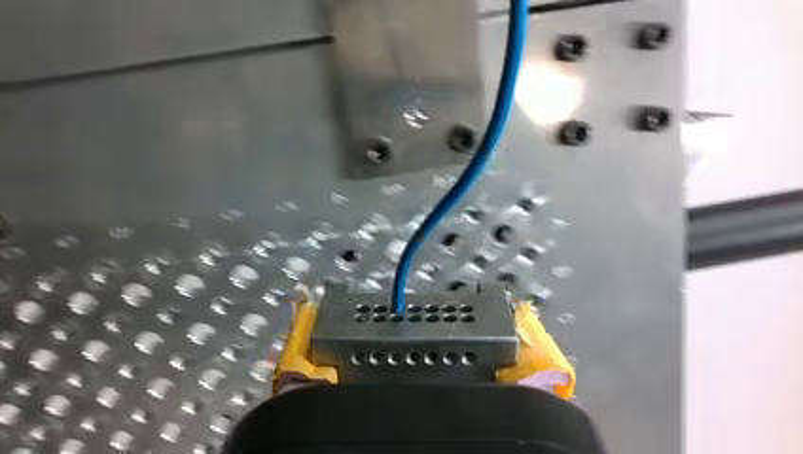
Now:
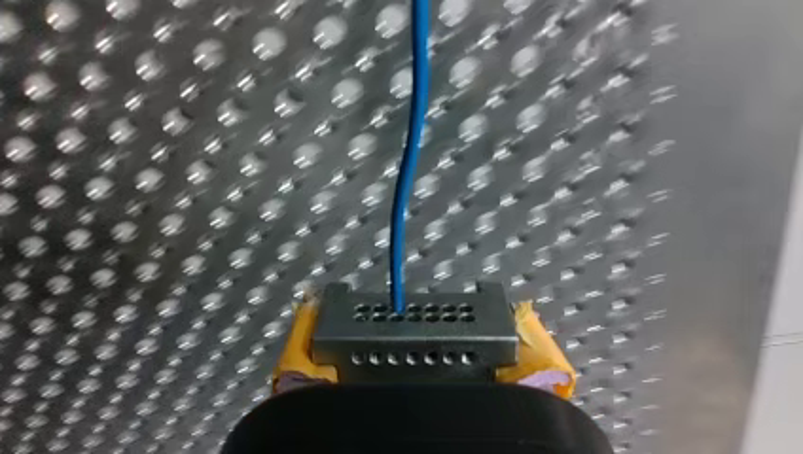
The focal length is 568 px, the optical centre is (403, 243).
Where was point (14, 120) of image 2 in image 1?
out of view
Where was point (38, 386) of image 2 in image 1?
out of view
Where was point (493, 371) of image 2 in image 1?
moved
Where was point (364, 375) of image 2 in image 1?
moved
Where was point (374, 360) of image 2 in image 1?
moved
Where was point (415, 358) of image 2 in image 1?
moved
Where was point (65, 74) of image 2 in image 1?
out of view
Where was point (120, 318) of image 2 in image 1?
out of view
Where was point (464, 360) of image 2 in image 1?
moved
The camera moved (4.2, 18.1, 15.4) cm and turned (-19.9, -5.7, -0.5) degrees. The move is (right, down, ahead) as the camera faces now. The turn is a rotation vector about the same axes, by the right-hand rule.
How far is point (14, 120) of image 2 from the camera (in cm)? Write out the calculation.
Same point in image 1: out of view, so can't triangulate
Depth ≈ 19.8 cm
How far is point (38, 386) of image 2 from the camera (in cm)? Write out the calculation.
Same point in image 1: out of view, so can't triangulate
Depth ≈ 27.5 cm
